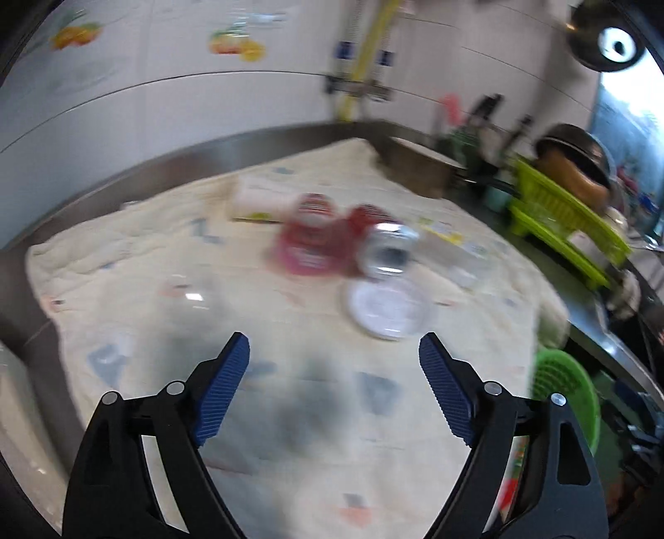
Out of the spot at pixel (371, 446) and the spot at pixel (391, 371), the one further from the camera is the spot at pixel (391, 371).
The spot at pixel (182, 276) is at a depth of 10 inches.
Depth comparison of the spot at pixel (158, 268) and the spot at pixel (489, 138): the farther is the spot at pixel (489, 138).
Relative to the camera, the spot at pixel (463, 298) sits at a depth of 12 inches.
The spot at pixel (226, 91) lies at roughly 11 inches from the camera.
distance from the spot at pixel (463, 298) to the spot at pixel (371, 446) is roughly 9 inches
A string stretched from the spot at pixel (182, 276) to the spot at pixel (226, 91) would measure 11 inches.
